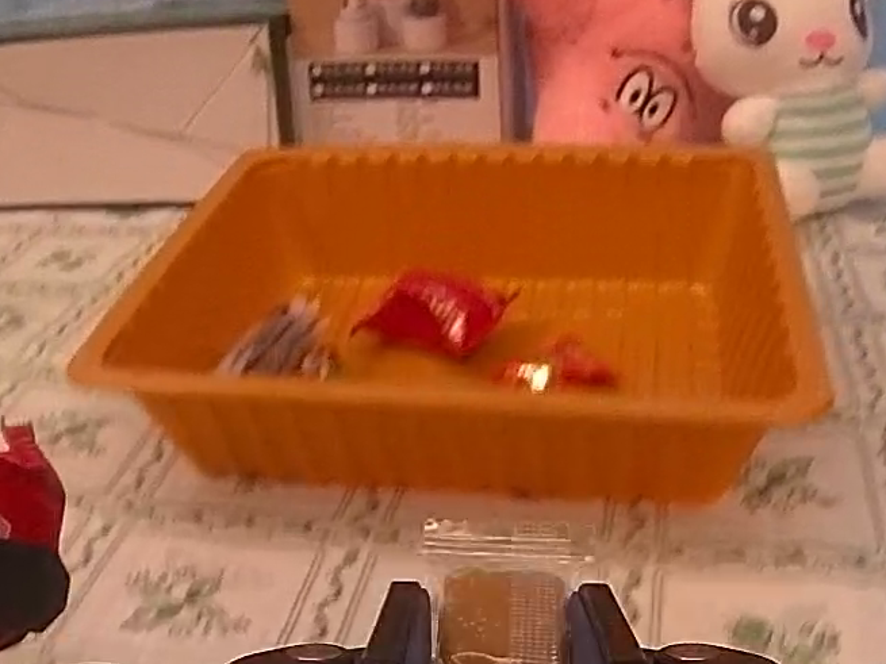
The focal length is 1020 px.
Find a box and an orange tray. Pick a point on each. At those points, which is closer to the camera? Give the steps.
Box: at (399, 7), depth ≈ 58.7 cm
Orange tray: at (670, 257), depth ≈ 49.7 cm
Depths: 49.7 < 58.7
Closer: orange tray
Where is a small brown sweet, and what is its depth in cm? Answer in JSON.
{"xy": [497, 611], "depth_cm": 13.1}
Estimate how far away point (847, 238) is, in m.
0.563
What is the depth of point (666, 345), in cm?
46.0
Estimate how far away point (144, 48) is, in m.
0.601
